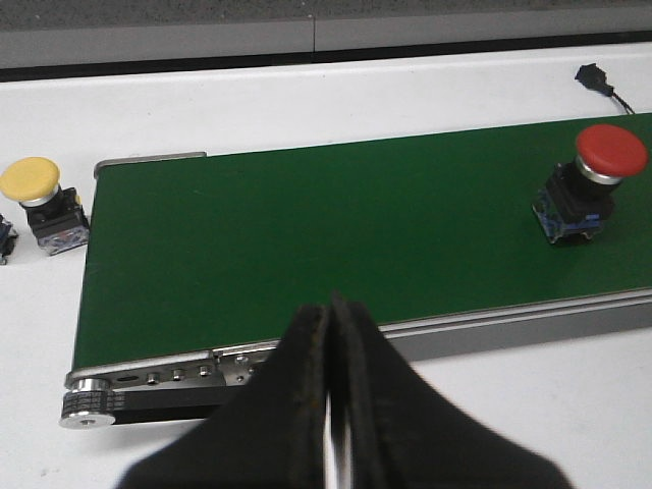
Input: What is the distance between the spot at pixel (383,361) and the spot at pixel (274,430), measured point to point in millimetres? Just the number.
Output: 26
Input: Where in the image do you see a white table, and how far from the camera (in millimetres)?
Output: (307,102), 509mm
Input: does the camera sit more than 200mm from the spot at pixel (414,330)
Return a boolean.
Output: true
